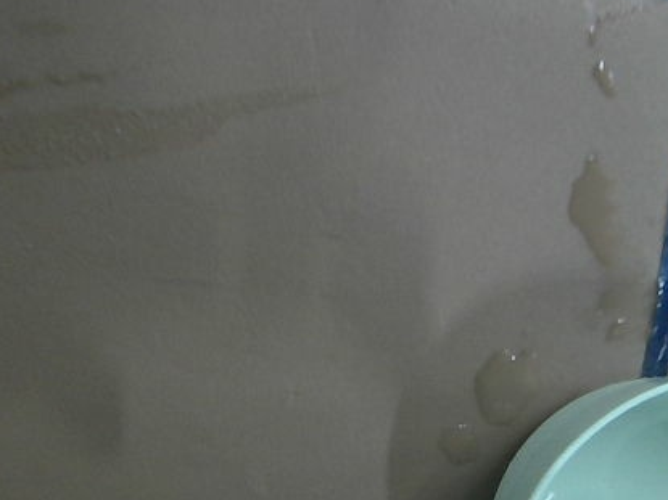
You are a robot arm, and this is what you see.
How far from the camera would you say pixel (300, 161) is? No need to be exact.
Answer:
That's 8 in.
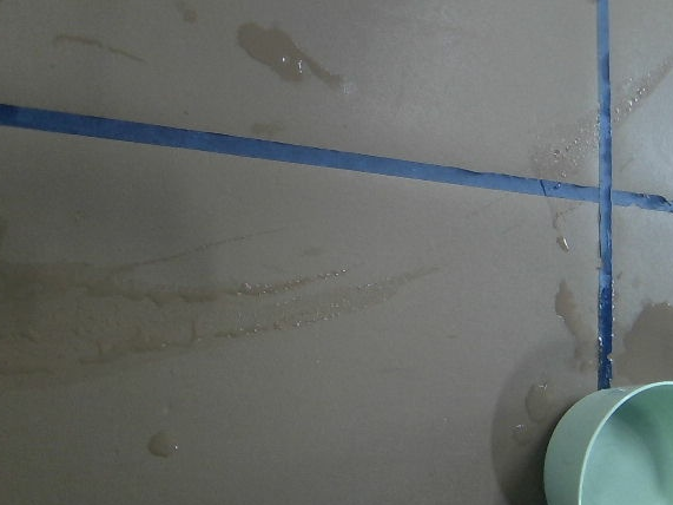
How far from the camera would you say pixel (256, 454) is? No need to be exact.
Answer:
That's 11 in.
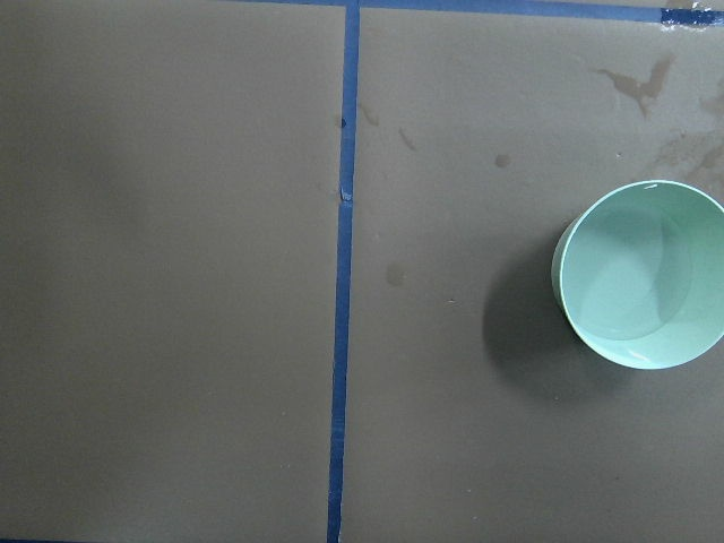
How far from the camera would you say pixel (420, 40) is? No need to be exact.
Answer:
That's 14 in.
